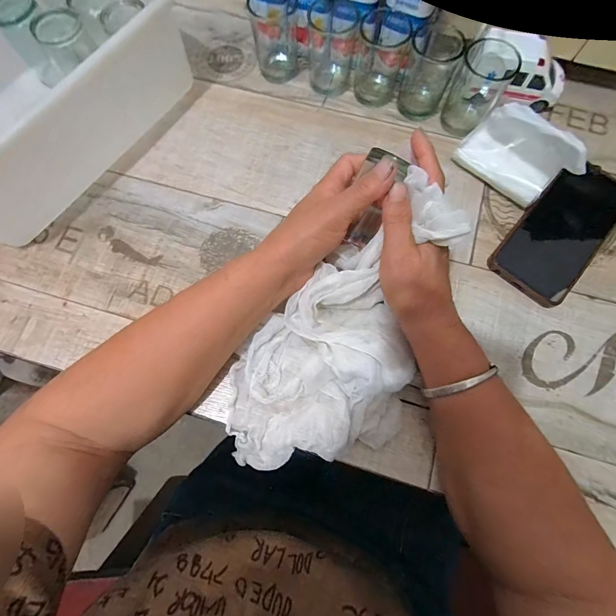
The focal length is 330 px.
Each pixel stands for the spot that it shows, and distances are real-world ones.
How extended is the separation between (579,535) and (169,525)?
41.7 cm

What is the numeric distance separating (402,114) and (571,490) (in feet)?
1.287

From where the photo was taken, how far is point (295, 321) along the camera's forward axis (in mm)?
294

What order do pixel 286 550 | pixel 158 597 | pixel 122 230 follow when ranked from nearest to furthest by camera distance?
1. pixel 158 597
2. pixel 286 550
3. pixel 122 230

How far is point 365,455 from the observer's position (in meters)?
0.289

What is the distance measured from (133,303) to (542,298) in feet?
1.325

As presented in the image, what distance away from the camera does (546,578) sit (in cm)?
20.8

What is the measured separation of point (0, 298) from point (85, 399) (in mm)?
196

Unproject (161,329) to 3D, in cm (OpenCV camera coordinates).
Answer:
(-11.2, 1.6, 25.3)

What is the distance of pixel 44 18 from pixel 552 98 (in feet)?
1.783

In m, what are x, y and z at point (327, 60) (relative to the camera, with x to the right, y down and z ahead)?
(0.023, -0.295, 0.397)

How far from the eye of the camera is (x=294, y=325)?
295mm

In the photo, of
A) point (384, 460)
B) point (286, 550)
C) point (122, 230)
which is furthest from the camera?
point (122, 230)

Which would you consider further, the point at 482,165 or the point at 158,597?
the point at 482,165

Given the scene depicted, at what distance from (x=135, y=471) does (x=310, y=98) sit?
1.028m

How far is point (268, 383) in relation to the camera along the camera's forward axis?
1.000 ft

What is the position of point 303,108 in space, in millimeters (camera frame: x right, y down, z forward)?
(-5, -235, 391)

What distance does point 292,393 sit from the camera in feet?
0.973

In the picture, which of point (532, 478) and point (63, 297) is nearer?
point (532, 478)

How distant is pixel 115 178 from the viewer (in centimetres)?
37.1

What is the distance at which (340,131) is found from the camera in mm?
380

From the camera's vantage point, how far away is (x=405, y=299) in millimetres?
247

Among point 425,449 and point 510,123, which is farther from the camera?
point 510,123
